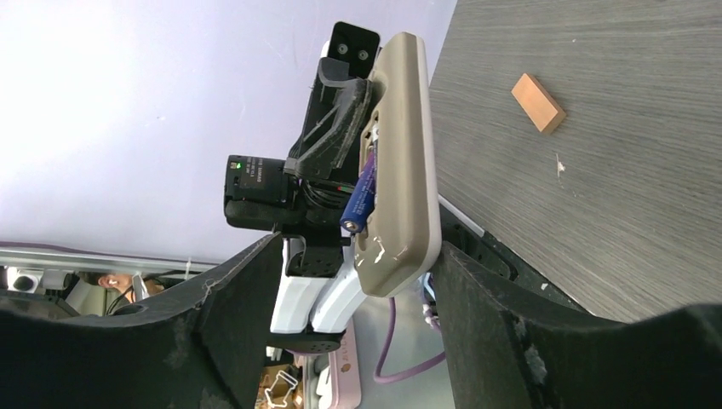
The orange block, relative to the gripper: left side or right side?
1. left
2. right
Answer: 2
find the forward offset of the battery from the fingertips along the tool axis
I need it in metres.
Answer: 0.014 metres.
